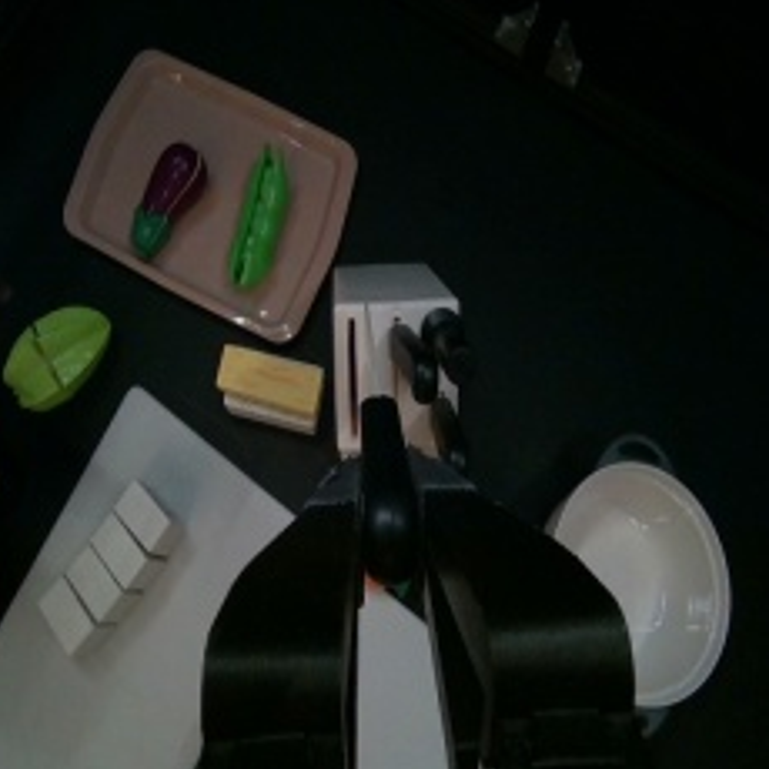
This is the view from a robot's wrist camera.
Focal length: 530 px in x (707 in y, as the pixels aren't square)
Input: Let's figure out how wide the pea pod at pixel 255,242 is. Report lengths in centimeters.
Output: About 3 centimeters, judging by the image.
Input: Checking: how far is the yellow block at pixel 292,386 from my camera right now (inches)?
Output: 15 inches.
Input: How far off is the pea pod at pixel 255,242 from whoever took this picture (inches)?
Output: I'd estimate 16 inches.
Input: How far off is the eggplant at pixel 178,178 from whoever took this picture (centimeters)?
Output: I'd say 42 centimeters.
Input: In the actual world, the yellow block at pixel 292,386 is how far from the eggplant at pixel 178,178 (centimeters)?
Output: It's about 16 centimeters.
